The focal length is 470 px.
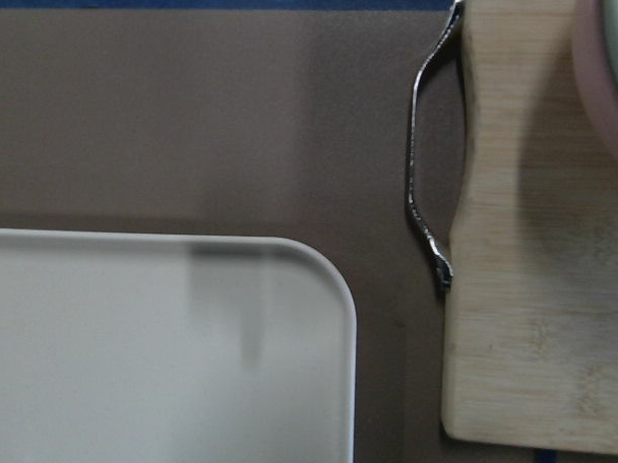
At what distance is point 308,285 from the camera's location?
206 millimetres

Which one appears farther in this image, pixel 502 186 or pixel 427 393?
pixel 427 393

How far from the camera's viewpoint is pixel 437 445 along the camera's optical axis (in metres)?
0.201

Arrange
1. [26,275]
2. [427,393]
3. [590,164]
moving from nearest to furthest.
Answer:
[590,164] → [427,393] → [26,275]

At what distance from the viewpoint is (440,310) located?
0.654ft

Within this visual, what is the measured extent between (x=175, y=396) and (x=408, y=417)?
10.5 centimetres

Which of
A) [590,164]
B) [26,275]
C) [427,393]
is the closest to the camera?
[590,164]

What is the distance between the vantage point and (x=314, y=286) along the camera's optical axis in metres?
0.206

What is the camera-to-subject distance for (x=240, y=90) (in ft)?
0.677

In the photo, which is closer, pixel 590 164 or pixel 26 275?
pixel 590 164

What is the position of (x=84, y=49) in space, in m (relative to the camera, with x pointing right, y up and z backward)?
(-0.103, 0.084, -0.215)

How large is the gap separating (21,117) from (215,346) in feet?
0.464

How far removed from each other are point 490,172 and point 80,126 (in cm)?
18.1

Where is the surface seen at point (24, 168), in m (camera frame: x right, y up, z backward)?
(-0.134, 0.030, -0.221)

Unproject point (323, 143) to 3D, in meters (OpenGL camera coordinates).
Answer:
(0.006, 0.038, -0.203)

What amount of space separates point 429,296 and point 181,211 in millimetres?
115

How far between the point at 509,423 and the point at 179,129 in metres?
0.184

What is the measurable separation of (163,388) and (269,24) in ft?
0.558

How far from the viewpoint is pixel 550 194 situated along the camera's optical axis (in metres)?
0.177

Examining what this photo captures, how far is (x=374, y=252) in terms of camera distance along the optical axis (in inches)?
7.94

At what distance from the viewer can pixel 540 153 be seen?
17.7 cm

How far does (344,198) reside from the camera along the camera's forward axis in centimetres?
20.3

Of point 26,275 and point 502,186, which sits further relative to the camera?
point 26,275
